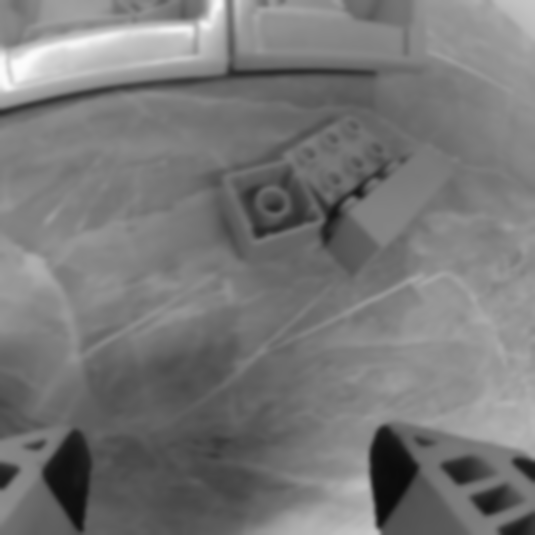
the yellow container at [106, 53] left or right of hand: left
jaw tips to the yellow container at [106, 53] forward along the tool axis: 13.2 centimeters
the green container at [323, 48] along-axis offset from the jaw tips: 15.7 centimeters
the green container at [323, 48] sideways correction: right: 4.5 centimeters
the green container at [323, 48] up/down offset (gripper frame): up: 8.5 centimeters
